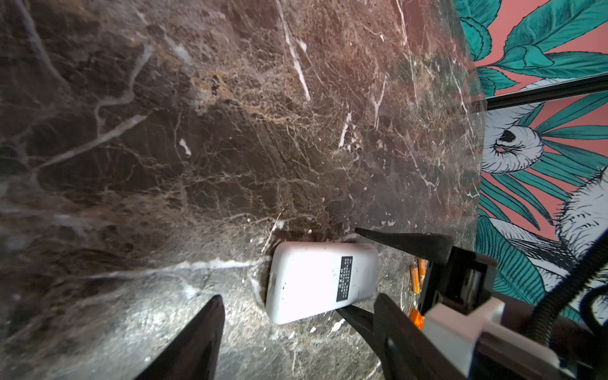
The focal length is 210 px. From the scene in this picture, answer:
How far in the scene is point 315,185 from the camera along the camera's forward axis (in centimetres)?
19.3

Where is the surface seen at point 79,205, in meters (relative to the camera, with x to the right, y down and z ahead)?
(-0.098, 0.009, 0.096)

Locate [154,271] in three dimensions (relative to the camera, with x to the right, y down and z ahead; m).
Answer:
(-0.077, 0.044, 0.115)

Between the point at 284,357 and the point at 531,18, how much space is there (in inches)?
31.39

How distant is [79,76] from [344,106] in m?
0.192

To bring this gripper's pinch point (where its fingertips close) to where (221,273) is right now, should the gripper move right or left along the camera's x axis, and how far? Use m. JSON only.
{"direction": "left", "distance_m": 0.048}

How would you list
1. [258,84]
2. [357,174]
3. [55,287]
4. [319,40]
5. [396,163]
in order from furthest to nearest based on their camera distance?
1. [396,163]
2. [357,174]
3. [319,40]
4. [258,84]
5. [55,287]

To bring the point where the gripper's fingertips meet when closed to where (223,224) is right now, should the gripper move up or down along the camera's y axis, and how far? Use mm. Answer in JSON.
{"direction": "up", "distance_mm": 26}

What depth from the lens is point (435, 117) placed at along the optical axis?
39.2 centimetres

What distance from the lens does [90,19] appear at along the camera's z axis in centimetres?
9.6

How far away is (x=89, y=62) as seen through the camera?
9.7 centimetres

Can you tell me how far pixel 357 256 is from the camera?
0.678 feet

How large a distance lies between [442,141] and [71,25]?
50.5 centimetres

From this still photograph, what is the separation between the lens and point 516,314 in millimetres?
155

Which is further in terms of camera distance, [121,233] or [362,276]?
[362,276]

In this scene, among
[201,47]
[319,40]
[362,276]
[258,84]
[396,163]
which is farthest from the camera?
[396,163]

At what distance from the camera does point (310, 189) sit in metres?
0.190

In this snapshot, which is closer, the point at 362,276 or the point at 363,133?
the point at 362,276

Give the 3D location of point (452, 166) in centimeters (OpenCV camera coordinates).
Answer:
(34.5, -3.6, 47.1)

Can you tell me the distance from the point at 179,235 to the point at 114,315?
0.043 m

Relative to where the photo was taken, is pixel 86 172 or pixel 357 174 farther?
pixel 357 174

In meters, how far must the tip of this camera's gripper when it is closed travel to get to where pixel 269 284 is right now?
0.067

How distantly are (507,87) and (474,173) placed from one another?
0.312 metres

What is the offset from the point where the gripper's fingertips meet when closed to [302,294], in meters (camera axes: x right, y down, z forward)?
(0.005, 0.028, 0.068)

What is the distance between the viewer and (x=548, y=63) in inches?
22.69

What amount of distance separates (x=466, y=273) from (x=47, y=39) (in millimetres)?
280

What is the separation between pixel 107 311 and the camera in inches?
4.04
